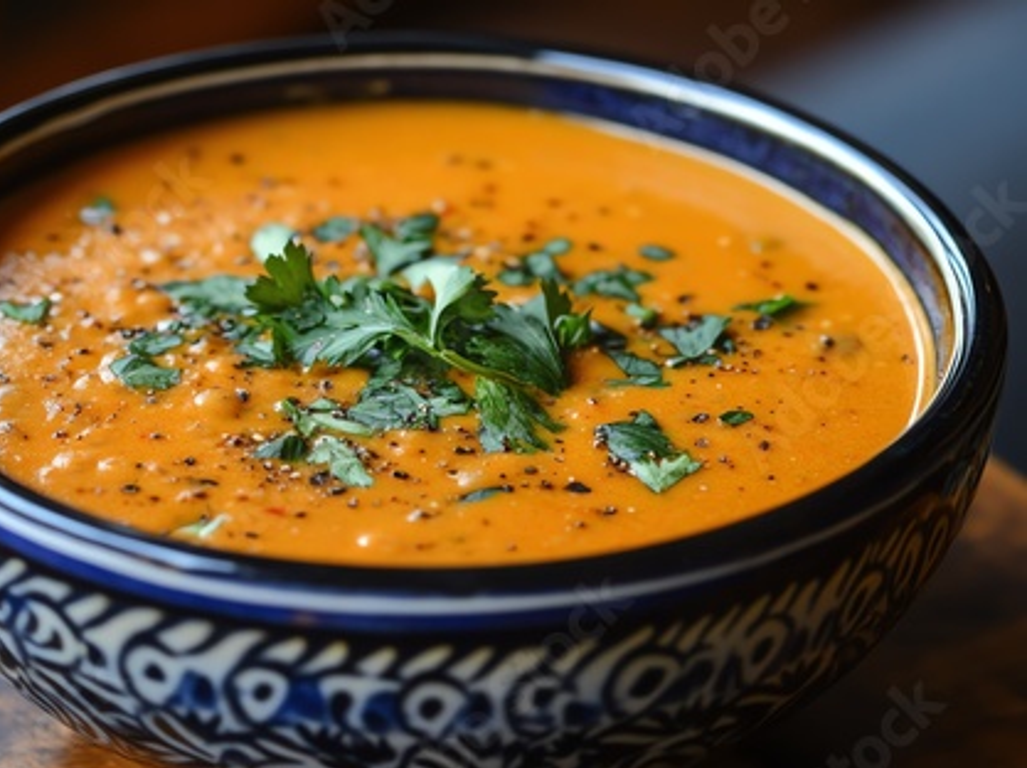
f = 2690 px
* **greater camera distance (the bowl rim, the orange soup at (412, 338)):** The orange soup
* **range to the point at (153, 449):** 41.1 centimeters
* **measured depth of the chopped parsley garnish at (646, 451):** 40.8 centimeters
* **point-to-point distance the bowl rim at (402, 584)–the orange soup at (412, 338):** 8.9 centimeters
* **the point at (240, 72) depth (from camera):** 52.7 centimeters
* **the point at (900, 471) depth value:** 36.9 centimeters
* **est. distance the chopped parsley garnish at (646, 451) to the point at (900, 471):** 5.0 centimeters
